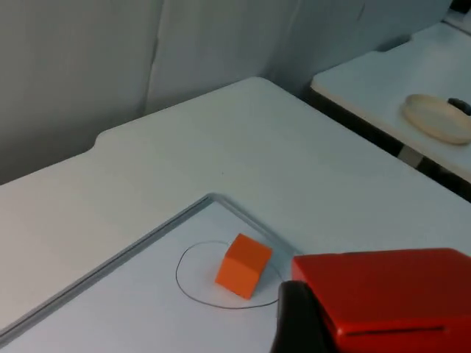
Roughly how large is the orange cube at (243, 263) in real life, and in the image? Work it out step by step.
Actual span ~ 7.1 cm
Opposite edges: (230, 291), (255, 241)
Apparent span = sqrt((255 - 230)**2 + (291 - 241)**2) = 56 px
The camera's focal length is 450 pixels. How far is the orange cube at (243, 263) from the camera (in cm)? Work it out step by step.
Distance from the camera = focal length * actual span / apparent span = 450 * 7.1 / 56 = 57.1 cm
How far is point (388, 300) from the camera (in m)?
0.106
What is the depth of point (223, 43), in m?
0.919
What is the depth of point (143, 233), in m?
0.627
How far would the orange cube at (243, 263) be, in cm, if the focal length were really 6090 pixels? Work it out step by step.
Distance from the camera = focal length * actual span / apparent span = 6090 * 7.1 / 56 = 772.1 cm
